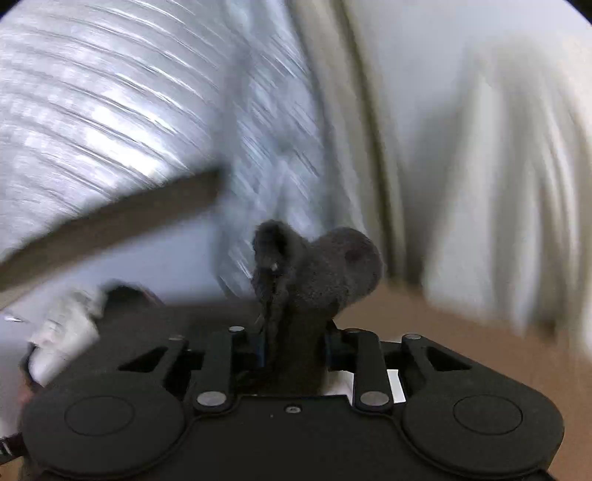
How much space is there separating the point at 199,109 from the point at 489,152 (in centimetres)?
66.9

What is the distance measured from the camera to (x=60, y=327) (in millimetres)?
420

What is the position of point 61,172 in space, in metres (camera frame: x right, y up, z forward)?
(-0.507, 0.190, 0.444)

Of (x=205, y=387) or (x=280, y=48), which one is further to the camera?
(x=280, y=48)

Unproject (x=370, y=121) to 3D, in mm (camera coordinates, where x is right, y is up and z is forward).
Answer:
(261, 436, 794)

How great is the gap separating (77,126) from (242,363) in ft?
2.22

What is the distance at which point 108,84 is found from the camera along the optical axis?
46.9 centimetres

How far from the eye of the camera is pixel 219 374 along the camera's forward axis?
0.07m

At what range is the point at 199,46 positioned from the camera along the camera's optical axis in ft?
1.95

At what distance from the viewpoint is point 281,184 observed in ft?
2.62

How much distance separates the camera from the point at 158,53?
52.8cm

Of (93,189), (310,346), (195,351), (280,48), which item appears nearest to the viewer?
(195,351)

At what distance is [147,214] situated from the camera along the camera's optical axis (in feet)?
2.39

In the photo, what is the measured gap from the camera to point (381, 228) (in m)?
0.89

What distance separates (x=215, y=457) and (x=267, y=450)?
1.0 centimetres

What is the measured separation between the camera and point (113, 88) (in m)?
0.48

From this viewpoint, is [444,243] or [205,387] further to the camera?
[444,243]

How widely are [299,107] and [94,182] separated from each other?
0.59 metres

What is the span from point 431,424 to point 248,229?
80.3cm

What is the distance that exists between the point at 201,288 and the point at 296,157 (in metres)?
0.51

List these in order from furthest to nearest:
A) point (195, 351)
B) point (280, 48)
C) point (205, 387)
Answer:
point (280, 48) > point (195, 351) > point (205, 387)

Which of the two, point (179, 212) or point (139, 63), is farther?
point (179, 212)

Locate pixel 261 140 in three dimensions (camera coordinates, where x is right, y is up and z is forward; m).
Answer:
(-0.081, 0.341, 0.763)
